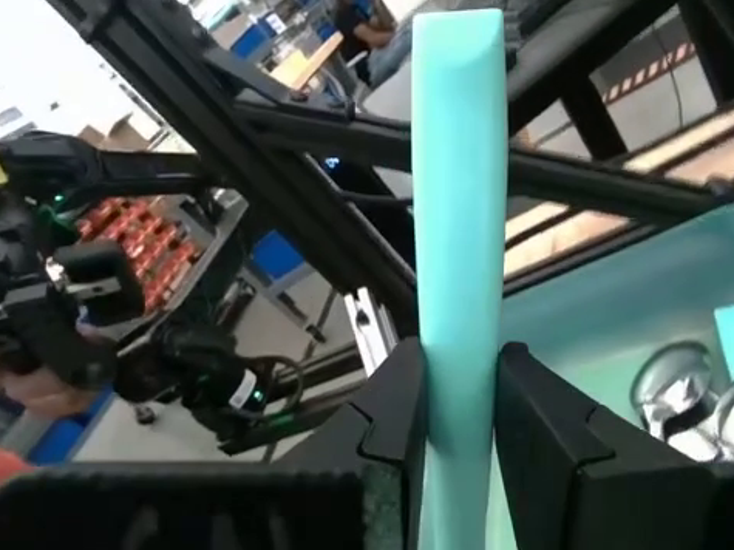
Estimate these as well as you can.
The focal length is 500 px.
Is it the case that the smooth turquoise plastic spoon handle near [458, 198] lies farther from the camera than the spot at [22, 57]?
No.
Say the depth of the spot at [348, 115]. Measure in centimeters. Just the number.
25
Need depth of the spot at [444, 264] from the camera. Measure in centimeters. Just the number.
9
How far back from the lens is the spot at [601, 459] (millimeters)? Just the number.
58
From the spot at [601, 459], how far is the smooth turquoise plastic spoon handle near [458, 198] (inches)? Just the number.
2
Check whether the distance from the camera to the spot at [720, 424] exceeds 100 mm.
Yes.
